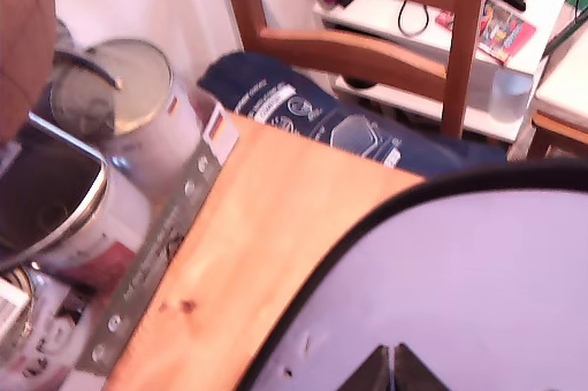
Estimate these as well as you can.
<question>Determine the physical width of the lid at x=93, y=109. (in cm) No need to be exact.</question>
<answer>My estimate is 10 centimeters.</answer>
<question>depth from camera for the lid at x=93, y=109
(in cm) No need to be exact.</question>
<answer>I'd estimate 41 centimeters.</answer>
